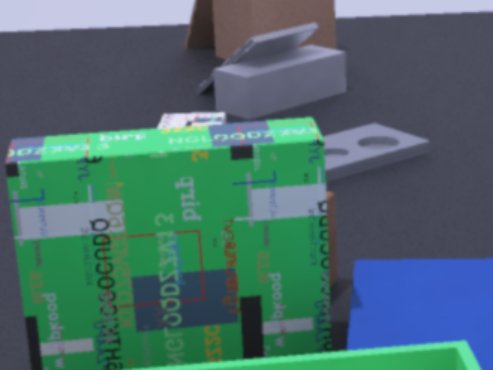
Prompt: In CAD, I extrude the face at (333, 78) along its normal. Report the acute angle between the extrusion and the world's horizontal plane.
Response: 0 degrees

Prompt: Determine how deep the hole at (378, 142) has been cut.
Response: 0.3 inches

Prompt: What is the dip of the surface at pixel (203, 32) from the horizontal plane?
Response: 59 degrees

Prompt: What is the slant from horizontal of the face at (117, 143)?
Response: 0 degrees

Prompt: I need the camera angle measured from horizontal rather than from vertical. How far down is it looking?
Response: 19 degrees

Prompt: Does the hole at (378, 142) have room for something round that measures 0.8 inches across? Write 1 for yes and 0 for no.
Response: 1

